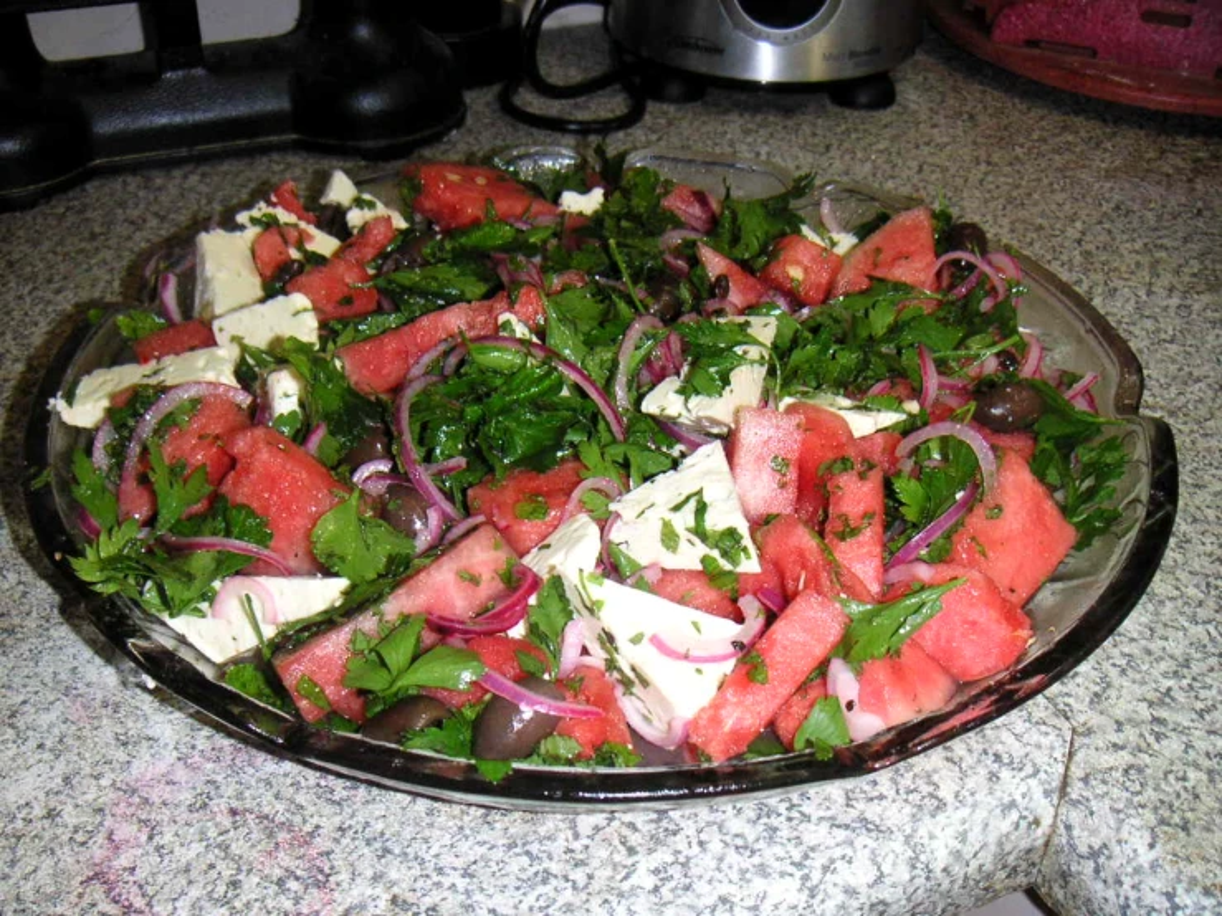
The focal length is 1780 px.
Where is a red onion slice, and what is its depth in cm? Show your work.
Position in the image: (412, 453)
Edges: (404, 386), (445, 520)
Span in the image = √((445 - 404)² + (520 - 386)²) = 140 px
Actual span ≈ 4.6 cm
Distance = focal length × actual span / span in the image = 1780 × 4.6 / 140 = 58.5 cm
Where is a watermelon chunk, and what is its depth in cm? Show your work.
Position in the image: (412, 596)
Edges: (290, 693), (506, 548)
Span in the image = √((506 - 290)² + (693 - 548)²) = 260 px
Actual span ≈ 7.9 cm
Distance = focal length × actual span / span in the image = 1780 × 7.9 / 260 = 54.1 cm
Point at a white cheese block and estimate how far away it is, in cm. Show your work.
Position in the image: (144, 374)
Edges: (52, 407), (232, 356)
Span in the image = √((232 - 52)² + (407 - 356)²) = 187 px
Actual span ≈ 6.5 cm
Distance = focal length × actual span / span in the image = 1780 × 6.5 / 187 = 61.9 cm
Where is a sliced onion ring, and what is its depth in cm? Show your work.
Position in the image: (536, 698)
Edges: (480, 680), (601, 716)
Span in the image = √((601 - 480)² + (716 - 680)²) = 126 px
Actual span ≈ 3.6 cm
Distance = focal length × actual span / span in the image = 1780 × 3.6 / 126 = 50.9 cm
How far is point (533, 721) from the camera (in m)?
0.505
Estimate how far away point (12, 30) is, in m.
0.807
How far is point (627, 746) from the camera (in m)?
0.520
